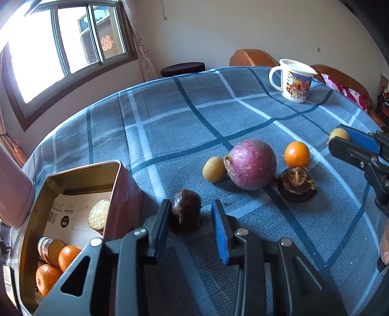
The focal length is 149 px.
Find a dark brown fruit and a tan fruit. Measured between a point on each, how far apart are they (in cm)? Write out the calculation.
Dark brown fruit: at (186, 211), depth ≈ 9.7 cm
Tan fruit: at (214, 170), depth ≈ 14.5 cm
Gap in the image plane ≈ 3.8 cm
Depth gap = 14.5 - 9.7 = 4.8 cm
Straight-line distance = √(gap in the image plane² + depth gap²) = √(3.8² + 4.8²) = 6.1 cm
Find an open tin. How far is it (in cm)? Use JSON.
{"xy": [85, 168], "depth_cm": 13.5}
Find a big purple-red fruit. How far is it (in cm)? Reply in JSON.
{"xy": [251, 164], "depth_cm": 11.7}
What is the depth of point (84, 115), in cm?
25.1
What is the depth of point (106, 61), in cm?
118.1
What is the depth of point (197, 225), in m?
0.11
